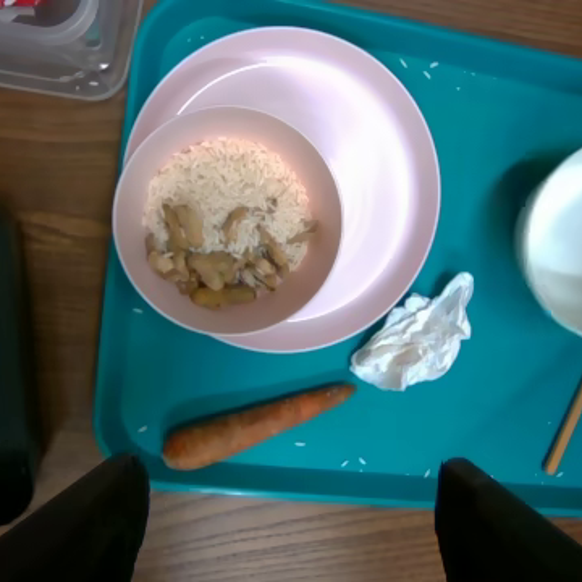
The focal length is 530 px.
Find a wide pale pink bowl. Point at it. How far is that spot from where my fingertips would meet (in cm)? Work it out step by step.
Where the fingertips would meet: pixel (289, 478), depth ≈ 9.5 cm
Wide pale pink bowl: pixel (219, 122), depth ≈ 28.2 cm
Ahead = object depth − fingertip depth = 28.2 − 9.5 = 18.7 cm
Right of the fingertips ≈ -4.0 cm
Down from the fingertips ≈ -12.5 cm
Straight-line distance = √(ahead² + right² + down²) = √(18.7² + (-4.0)² + (-12.5)²) = 22.8 cm
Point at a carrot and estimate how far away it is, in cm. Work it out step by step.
Pixel: (212, 438)
Opposite edges: (164, 456), (351, 394)
Span in the image = √((351 − 164)² + (456 − 394)²) = 197 px
Physical span ≈ 12.3 cm
Distance = focal length × physical span ÷ span in the image = 530 × 12.3 ÷ 197 = 33.1 cm
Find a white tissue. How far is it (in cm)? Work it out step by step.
Pixel: (409, 353)
Opposite edges: (379, 387), (473, 280)
Span in the image = √((473 − 379)² + (387 − 280)²) = 142 px
Physical span ≈ 9.0 cm
Distance = focal length × physical span ÷ span in the image = 530 × 9.0 ÷ 142 = 33.6 cm
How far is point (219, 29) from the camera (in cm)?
30.4
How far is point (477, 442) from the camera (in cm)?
37.1
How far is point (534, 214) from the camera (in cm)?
30.2
